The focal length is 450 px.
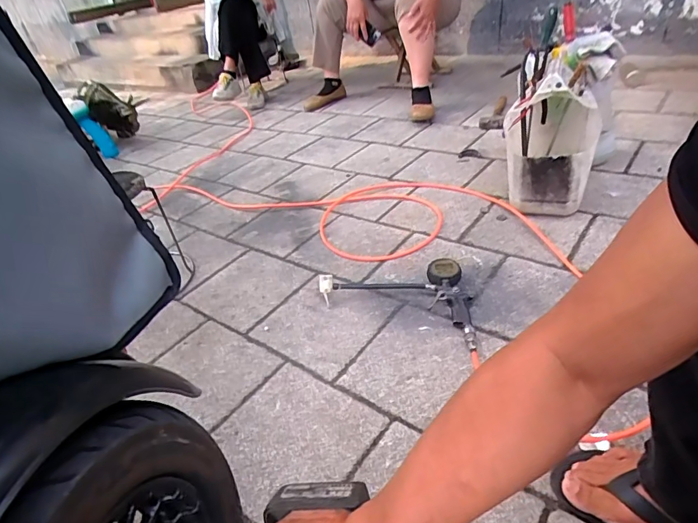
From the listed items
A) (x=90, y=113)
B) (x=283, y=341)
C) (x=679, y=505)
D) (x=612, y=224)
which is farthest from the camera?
(x=90, y=113)

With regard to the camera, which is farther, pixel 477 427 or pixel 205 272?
pixel 205 272

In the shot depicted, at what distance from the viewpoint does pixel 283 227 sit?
1.296 m

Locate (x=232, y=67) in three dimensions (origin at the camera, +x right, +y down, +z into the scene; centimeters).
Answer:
(-55.7, -93.0, 215.1)

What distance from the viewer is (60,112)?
34.7 centimetres

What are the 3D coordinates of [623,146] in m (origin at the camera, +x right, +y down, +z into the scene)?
(0.849, -0.357, 1.384)

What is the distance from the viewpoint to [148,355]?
929 mm

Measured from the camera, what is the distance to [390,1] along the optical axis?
76.24 inches

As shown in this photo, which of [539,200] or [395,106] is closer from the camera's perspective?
[539,200]

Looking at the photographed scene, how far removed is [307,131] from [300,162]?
300 millimetres

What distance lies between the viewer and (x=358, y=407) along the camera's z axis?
763 millimetres

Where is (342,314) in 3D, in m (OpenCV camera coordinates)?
(-0.015, 0.115, 0.963)

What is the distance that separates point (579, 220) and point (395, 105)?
3.869ft

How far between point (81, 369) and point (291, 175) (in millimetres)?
1285

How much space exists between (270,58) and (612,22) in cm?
166.6

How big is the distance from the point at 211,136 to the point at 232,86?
0.297 m

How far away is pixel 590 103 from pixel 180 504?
1120mm

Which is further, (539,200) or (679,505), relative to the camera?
(539,200)

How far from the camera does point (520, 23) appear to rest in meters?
2.142

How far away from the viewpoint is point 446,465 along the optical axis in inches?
13.73

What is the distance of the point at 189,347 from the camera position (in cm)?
93.9

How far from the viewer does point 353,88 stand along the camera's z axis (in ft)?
7.525

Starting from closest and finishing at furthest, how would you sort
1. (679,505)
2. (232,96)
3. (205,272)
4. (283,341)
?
1. (679,505)
2. (283,341)
3. (205,272)
4. (232,96)
